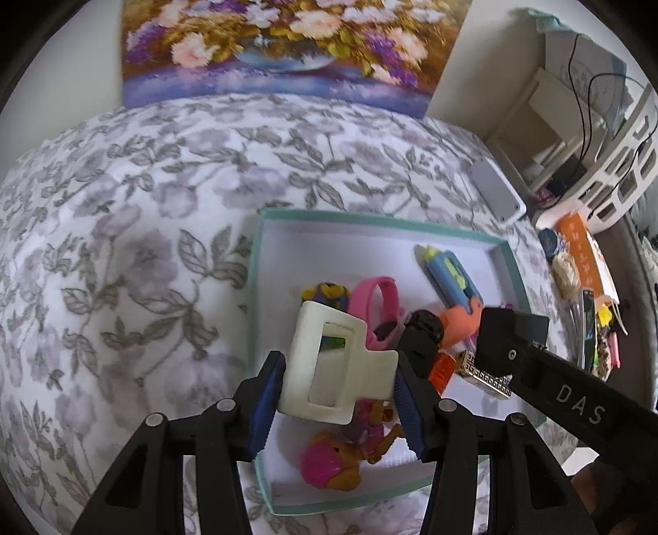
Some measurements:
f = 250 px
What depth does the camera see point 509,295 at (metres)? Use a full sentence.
Point 509,295 lies at roughly 0.255 m from the camera.
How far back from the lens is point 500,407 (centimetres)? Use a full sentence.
The estimated depth of point 500,407 from the camera is 20.2 cm.
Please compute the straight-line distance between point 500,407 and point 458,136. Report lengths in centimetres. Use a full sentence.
A straight line from point 500,407 to point 458,136 would be 50.1 cm long.
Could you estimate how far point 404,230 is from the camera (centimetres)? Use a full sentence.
Relative to the camera, point 404,230 sits at a depth of 23.8 cm.
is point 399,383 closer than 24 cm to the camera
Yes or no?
Yes.
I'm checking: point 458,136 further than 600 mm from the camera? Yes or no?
No.
